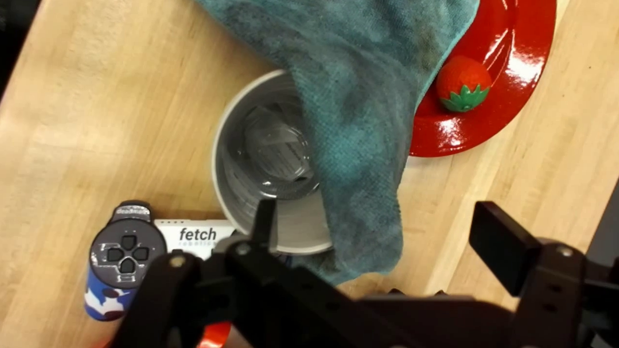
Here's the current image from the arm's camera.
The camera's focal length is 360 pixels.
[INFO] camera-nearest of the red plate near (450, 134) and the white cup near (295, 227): the white cup
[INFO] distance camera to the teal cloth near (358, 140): 6.6 inches
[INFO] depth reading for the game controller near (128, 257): 9.5 inches
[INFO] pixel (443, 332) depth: 3.3 inches
